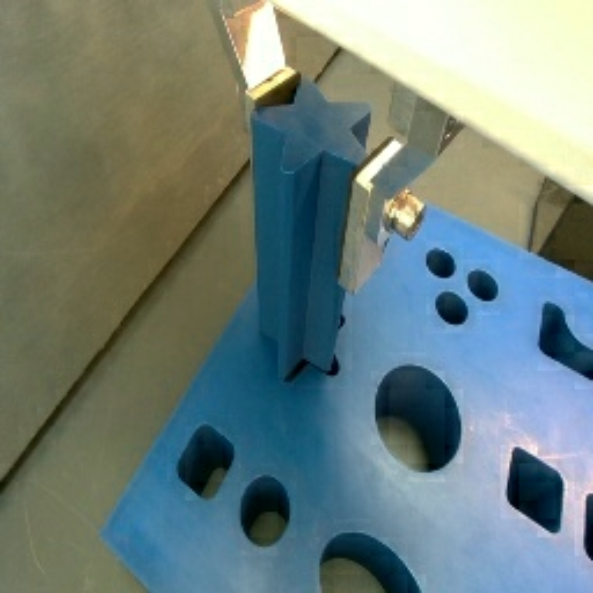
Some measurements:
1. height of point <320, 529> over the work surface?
51 millimeters
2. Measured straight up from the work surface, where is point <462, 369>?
52 millimeters
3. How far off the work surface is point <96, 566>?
0 millimeters
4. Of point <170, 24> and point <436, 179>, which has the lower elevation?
point <436, 179>
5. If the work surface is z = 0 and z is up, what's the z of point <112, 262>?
29 millimeters
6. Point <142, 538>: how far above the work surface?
50 millimeters
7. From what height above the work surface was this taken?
217 millimeters
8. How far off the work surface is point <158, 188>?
38 millimeters
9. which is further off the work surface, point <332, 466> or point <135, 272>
point <332, 466>
